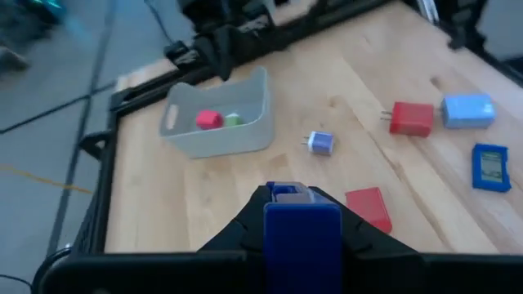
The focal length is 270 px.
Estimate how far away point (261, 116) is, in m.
0.414
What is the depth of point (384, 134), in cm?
42.7
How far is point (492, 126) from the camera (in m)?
0.384
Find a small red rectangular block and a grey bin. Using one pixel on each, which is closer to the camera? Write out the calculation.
Small red rectangular block: at (413, 114), depth ≈ 40.0 cm
Grey bin: at (242, 97), depth ≈ 53.4 cm
Comparison: 40.0 < 53.4
Closer: small red rectangular block
